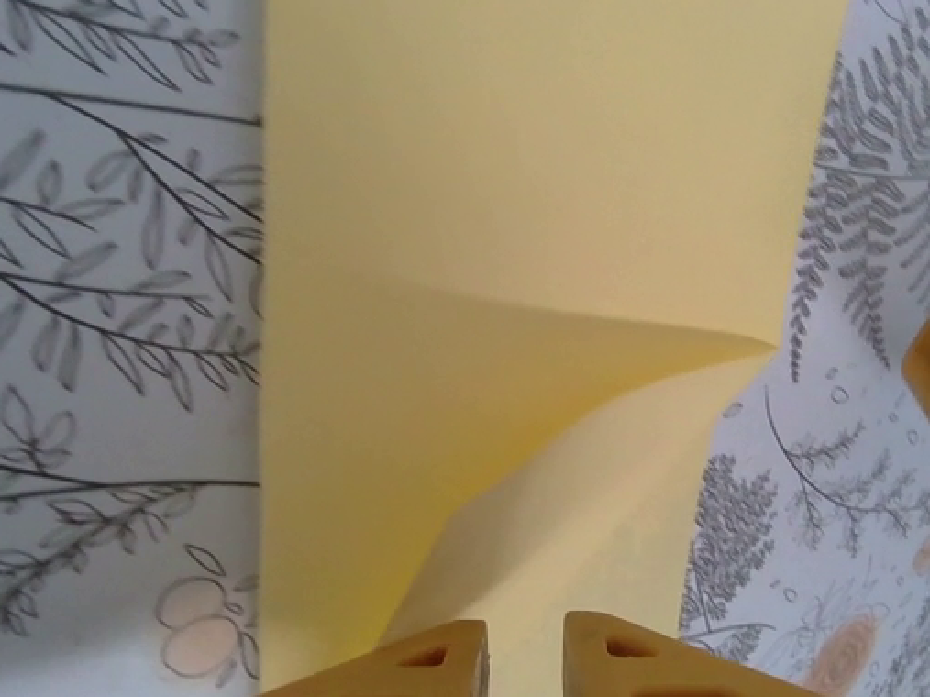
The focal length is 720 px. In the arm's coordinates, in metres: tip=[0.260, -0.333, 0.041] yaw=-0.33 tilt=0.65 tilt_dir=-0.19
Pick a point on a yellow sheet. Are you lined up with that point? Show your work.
Yellow sheet: pixel (542, 143)
Going straight down, the gripper lands at: (410, 546)
Gap right in the image: about 0.026 m
Gap up in the image: about 0.061 m
Image right, in the arm's axes = (cos(yaw), sin(yaw)) = (cos(-0.33), sin(-0.33)) = (0.946, -0.324)
Image up, in the arm's axes = (-sin(yaw), cos(yaw)) = (0.324, 0.946)
Move = gap right * image right + gap up * image up = 0.026 * (0.946, -0.324) + 0.061 * (0.324, 0.946) = (0.044, 0.049) m
New position = tip + move = (0.260, -0.333) + (0.044, 0.049) = (0.304, -0.284) m
Distance to move = sqrt(0.044^2 + 0.049^2) = 0.066 m
Lined up (within 0.02 m)? 0.066 >= 0.02, so no
